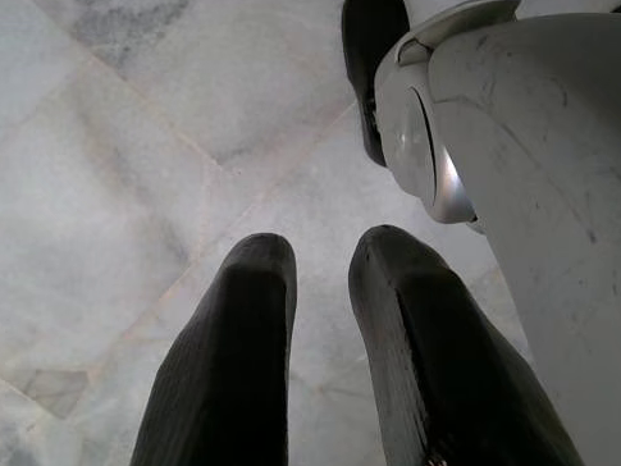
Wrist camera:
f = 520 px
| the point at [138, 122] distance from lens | 61.7 centimeters |
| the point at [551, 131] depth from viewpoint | 12.5 centimeters |
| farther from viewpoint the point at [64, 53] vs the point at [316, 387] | the point at [316, 387] |
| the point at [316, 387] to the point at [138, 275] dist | 29.0 centimeters |
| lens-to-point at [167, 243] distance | 67.2 centimeters |
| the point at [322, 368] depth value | 73.4 centimeters |
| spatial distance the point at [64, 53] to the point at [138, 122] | 11.4 centimeters |
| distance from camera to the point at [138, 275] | 68.8 centimeters |
